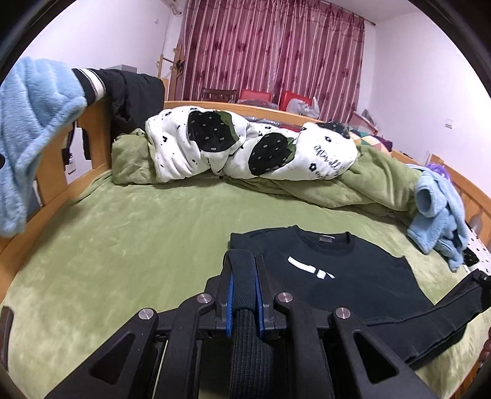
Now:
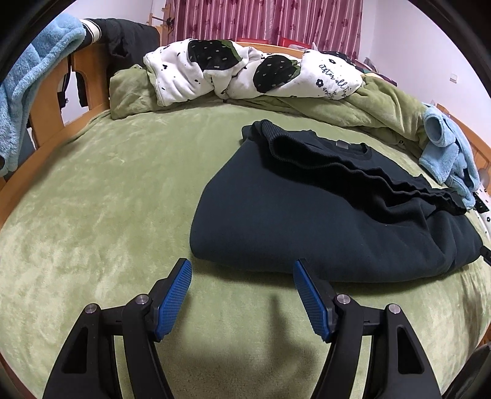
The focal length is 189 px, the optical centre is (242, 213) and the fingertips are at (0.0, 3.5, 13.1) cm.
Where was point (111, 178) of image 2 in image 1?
[115, 270]
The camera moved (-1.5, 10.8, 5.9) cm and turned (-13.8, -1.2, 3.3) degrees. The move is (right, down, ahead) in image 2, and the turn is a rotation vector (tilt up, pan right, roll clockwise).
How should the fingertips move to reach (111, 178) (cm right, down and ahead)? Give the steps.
Same point in image 1: (115, 270)
Lens distortion: too large to triangulate
Depth by eye ≈ 25.1 cm
Right of the camera ≈ -21.3 cm
Down from the camera ≈ -5.8 cm
Offset = (right, down, depth) - fingertips = (-21.3, -5.8, 25.1) - (0.0, 3.5, 13.1) = (-21.3, -9.3, 12.0) cm
Would closing now pinch that exact spot? no
